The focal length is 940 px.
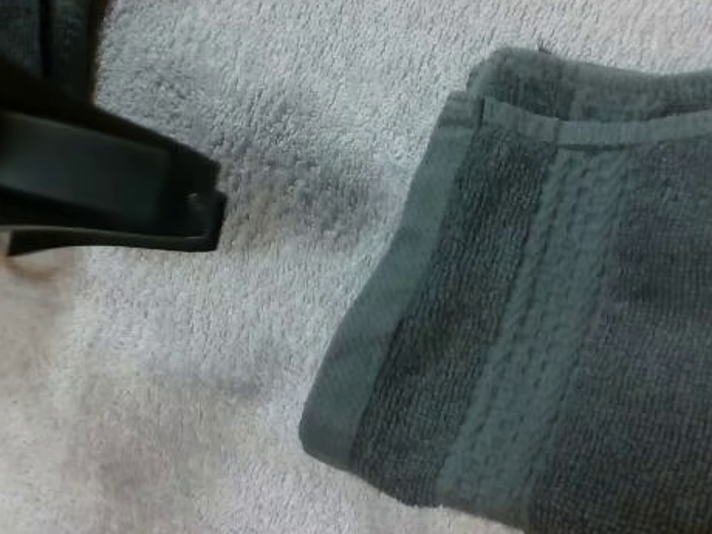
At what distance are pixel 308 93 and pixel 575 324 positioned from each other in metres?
0.149

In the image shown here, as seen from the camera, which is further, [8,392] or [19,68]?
[8,392]

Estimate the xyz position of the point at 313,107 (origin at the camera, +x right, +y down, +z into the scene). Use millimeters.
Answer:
(-16, -61, 363)

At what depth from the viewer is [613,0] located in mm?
316

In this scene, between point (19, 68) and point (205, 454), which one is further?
point (205, 454)

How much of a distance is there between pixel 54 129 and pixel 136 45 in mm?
191

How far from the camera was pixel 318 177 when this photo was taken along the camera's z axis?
0.356 m

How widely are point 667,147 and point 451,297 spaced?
0.079 m

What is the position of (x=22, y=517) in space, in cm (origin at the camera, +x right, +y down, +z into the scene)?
(-13.7, 10.3, 38.9)

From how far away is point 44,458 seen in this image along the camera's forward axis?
15.30 inches

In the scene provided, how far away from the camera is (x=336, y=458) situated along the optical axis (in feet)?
0.904

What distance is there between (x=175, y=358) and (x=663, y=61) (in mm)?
207

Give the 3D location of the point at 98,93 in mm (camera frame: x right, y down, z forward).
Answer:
(-110, -74, 414)

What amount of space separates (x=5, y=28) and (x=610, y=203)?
9.86 inches

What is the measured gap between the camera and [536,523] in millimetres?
255

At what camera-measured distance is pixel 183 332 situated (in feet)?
1.214

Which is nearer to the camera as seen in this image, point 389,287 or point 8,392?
point 389,287

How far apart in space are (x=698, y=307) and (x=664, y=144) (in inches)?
2.12

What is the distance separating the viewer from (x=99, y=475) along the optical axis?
1.230 feet

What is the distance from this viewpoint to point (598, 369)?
0.856 feet

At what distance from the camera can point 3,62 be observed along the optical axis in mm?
231
